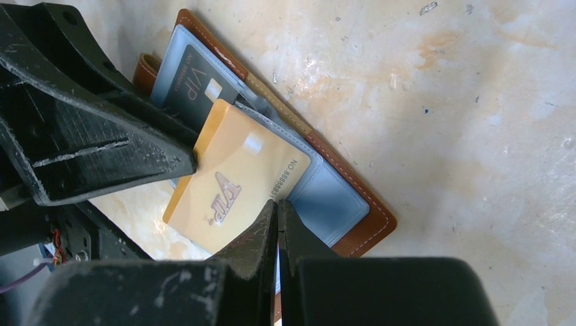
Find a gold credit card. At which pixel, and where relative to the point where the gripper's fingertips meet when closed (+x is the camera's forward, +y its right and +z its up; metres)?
(231, 176), offset (0.002, -0.025, 0.014)

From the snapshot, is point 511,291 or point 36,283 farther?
point 36,283

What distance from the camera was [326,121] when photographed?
0.136 metres

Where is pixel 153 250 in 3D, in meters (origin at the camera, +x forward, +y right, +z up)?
(0.244, -0.112, -0.071)

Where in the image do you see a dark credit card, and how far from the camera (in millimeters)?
(193, 85), 159 millimeters

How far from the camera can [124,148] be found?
5.73 inches

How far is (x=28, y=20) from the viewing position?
0.517 feet

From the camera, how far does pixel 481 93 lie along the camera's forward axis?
102 mm

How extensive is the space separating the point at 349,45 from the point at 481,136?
0.062 metres

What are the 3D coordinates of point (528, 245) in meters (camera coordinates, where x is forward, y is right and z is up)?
(0.104, 0.086, -0.029)

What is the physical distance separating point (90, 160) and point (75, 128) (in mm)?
17

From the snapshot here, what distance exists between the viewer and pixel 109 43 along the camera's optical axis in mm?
217

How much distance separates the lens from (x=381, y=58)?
0.117m

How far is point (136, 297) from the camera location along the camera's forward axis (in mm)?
31

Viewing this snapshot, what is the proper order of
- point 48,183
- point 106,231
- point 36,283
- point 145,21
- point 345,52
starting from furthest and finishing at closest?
point 36,283 > point 106,231 > point 145,21 > point 48,183 > point 345,52

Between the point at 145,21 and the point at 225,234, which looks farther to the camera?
the point at 145,21

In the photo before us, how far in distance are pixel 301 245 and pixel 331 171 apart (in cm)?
5.4

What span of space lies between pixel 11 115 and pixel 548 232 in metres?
0.229

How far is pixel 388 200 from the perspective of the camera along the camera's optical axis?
0.128 metres
